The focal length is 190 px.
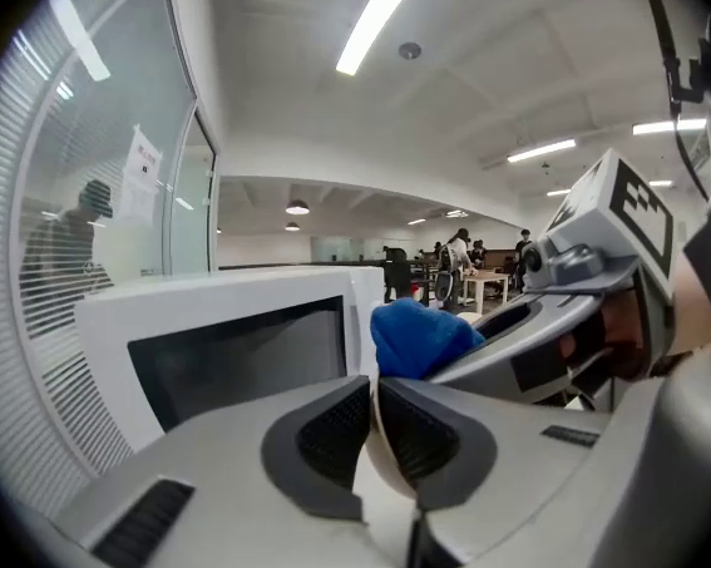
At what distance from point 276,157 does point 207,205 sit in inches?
39.99

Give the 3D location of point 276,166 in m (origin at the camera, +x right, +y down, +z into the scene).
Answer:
(-1.006, -1.468, 2.059)

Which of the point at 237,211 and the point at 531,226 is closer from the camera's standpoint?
the point at 237,211

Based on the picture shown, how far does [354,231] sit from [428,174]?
2044mm

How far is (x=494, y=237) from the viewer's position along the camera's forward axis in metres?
4.460

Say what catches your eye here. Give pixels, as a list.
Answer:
- bowl [389, 462]

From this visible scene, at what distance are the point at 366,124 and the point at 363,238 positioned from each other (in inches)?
96.94

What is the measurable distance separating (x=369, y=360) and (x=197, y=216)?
2.075m

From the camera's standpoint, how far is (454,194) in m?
3.234

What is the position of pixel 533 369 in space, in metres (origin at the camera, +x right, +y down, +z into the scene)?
(0.081, 0.040, 0.062)

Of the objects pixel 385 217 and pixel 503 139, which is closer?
pixel 503 139

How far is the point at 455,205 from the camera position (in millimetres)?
3286

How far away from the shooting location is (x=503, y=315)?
0.122 meters

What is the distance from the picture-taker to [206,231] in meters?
1.726

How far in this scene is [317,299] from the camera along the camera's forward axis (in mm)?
260

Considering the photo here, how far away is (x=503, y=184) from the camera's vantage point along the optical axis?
3830 mm

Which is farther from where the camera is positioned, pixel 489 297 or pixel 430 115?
pixel 489 297

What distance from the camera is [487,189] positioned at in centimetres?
360.9
